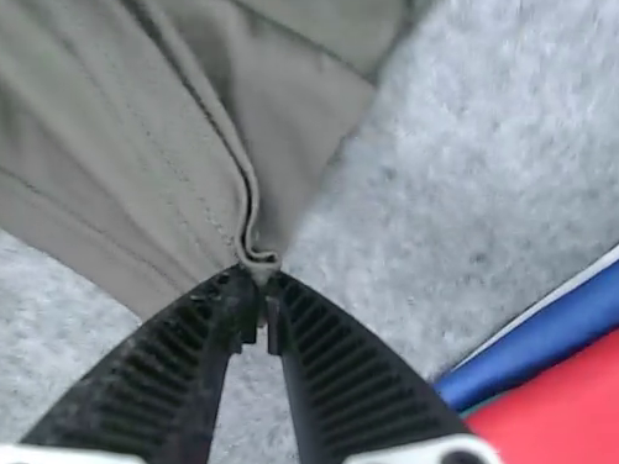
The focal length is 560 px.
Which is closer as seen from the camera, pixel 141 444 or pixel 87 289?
pixel 141 444

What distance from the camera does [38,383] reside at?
0.754 feet

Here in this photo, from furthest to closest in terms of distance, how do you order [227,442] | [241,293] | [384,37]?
1. [227,442]
2. [384,37]
3. [241,293]

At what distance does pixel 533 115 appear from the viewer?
7.59 inches

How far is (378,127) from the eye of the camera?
0.192 metres

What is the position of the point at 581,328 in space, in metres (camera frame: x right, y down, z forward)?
(0.089, 0.032, 0.190)

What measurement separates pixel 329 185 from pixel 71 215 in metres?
0.092

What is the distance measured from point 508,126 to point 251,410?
152 millimetres

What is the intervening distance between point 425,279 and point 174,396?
0.136 meters

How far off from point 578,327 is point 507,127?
7.1 cm

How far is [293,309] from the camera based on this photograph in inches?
4.82

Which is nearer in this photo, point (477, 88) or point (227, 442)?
point (477, 88)

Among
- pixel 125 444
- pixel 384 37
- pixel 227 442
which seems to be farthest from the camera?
pixel 227 442

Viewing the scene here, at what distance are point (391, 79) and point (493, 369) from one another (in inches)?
4.14

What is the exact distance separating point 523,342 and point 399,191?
6.6cm

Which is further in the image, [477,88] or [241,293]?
[477,88]

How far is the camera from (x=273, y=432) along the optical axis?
9.59 inches

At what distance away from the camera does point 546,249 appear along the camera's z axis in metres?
0.208

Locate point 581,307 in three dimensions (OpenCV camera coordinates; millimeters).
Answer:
(90, 25, 192)

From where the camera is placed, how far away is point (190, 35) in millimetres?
176

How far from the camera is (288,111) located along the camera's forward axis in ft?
0.587

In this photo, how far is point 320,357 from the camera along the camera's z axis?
106mm

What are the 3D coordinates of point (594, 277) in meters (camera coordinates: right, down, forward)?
(0.097, 0.015, 0.196)
